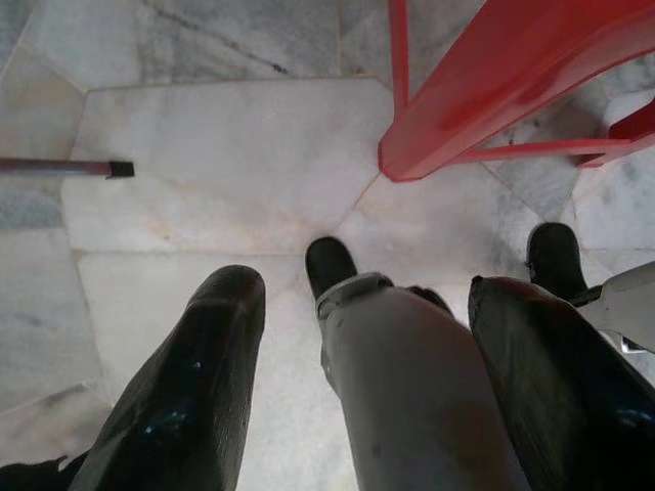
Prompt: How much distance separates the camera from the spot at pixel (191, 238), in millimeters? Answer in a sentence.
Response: That's 620 millimetres.

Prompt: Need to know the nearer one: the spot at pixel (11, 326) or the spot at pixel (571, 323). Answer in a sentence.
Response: The nearer one is the spot at pixel (571, 323).

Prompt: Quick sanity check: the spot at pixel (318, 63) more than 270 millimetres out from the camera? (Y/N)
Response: Y

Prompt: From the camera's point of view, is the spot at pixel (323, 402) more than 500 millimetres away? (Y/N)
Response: Y

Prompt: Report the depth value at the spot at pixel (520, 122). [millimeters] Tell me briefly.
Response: Somewhere near 605 millimetres.

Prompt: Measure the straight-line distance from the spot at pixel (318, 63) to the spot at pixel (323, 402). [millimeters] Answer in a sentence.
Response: I'd say 508 millimetres.

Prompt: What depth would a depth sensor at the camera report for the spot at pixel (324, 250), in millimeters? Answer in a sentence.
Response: It's 610 millimetres away.

